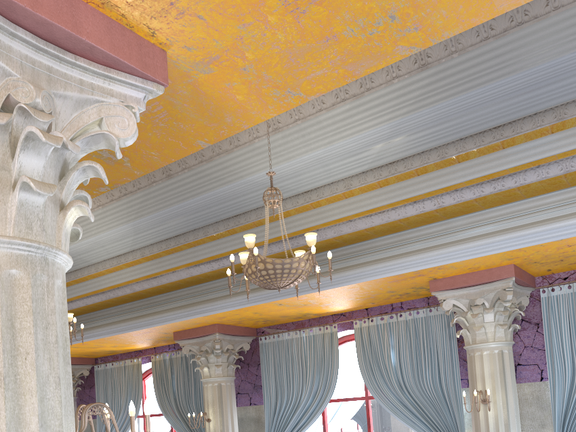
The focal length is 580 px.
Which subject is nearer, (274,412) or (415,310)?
(415,310)

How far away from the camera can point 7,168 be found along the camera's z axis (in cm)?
222

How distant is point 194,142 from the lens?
3523mm

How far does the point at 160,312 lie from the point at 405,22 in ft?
24.4

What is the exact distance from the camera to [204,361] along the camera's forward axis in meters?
9.78

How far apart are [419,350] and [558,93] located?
406 cm

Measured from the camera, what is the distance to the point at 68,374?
2208 mm

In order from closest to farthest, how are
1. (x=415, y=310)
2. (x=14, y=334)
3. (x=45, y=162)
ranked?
1. (x=14, y=334)
2. (x=45, y=162)
3. (x=415, y=310)

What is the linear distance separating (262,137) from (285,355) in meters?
4.28

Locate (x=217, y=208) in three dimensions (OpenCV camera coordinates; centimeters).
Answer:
(-91, -9, 783)

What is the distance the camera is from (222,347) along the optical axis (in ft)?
32.0

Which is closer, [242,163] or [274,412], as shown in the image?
[242,163]

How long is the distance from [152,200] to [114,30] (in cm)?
558

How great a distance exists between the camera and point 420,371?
27.2ft

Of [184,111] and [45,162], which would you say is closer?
[45,162]

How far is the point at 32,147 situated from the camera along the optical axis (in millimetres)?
2239

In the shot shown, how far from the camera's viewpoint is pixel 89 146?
257 cm

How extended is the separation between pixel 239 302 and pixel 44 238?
246 inches

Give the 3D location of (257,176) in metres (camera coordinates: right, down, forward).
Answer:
(-0.35, -0.43, 7.16)

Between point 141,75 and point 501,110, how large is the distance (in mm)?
4236

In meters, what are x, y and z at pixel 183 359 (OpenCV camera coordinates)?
(-2.07, 2.76, 11.17)

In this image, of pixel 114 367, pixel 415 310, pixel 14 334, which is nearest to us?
pixel 14 334

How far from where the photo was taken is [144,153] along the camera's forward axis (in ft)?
11.8
